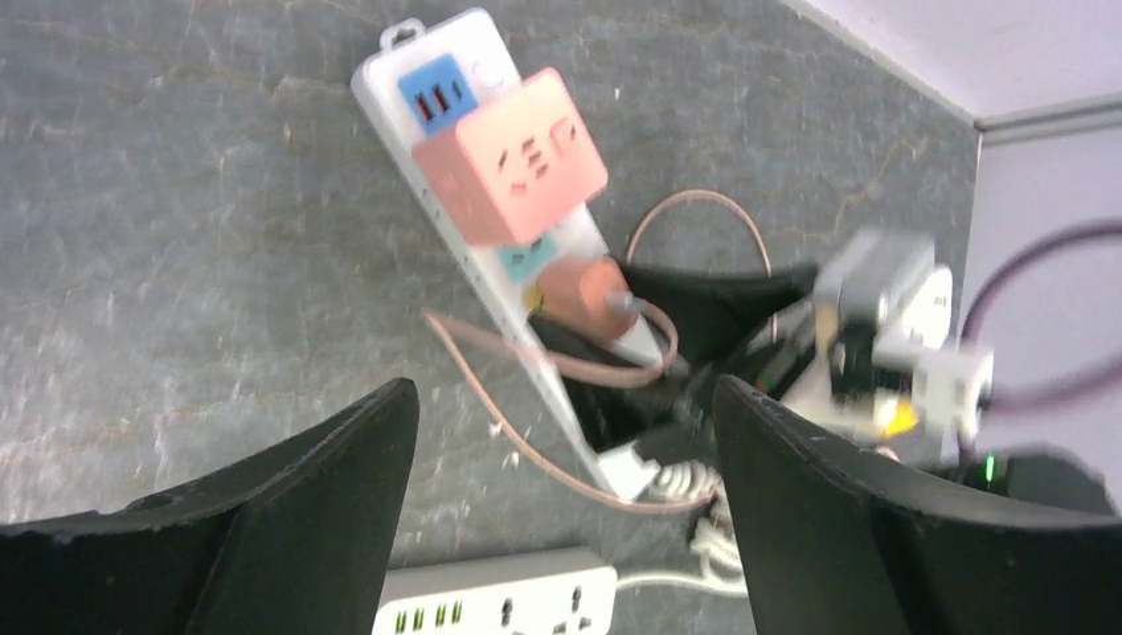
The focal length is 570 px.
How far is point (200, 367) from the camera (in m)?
0.266
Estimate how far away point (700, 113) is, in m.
0.426
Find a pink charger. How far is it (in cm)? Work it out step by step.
Location: (512, 164)
Edges: (446, 209), (584, 126)
Size in pixels = sqrt((584 - 446)^2 + (209 - 126)^2) = 161 px
Real size ≈ 7.5 cm
Depth = focal length * real size / size in pixels = 570 * 7.5 / 161 = 26.6 cm
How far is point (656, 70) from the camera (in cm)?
40.1
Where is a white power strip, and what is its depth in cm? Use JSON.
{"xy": [539, 594], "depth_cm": 34.2}
